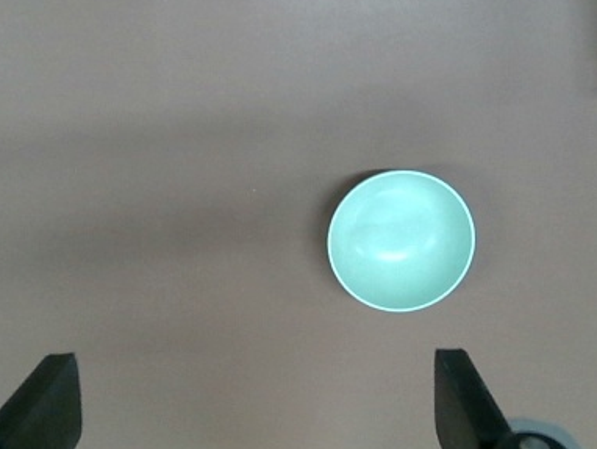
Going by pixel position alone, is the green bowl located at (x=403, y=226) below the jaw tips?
No.
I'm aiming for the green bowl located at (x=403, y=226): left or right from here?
Right.
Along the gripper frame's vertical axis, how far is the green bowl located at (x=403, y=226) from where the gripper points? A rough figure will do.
Down by 74 mm.
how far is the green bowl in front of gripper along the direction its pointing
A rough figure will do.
Roughly 427 mm.
